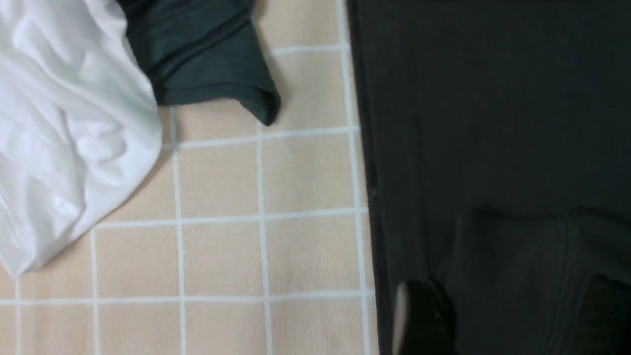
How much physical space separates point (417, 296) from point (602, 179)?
14.3 cm

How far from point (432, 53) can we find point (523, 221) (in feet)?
0.268

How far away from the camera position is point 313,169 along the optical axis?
0.776 feet

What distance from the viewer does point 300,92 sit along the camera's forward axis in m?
0.238

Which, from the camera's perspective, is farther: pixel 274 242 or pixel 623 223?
pixel 274 242

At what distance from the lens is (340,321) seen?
23.4 centimetres

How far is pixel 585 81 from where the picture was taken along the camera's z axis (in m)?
0.212

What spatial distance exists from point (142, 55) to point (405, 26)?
124 millimetres

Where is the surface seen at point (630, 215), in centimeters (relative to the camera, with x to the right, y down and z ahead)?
(12.7, 1.5, 20.4)

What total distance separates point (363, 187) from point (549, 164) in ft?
0.258

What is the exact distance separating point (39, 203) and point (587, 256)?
0.253m

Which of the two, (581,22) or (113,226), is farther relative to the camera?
(113,226)

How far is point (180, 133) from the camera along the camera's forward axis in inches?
9.80

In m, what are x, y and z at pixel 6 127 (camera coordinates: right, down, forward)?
(-0.151, -0.024, 0.249)

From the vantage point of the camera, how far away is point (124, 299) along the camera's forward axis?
253 mm

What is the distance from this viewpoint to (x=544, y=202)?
0.210 metres

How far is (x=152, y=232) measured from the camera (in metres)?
0.251

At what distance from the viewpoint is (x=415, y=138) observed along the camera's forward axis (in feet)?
0.730

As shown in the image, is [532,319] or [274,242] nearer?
[532,319]

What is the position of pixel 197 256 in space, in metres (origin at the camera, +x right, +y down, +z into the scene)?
(-0.058, 0.039, 0.246)
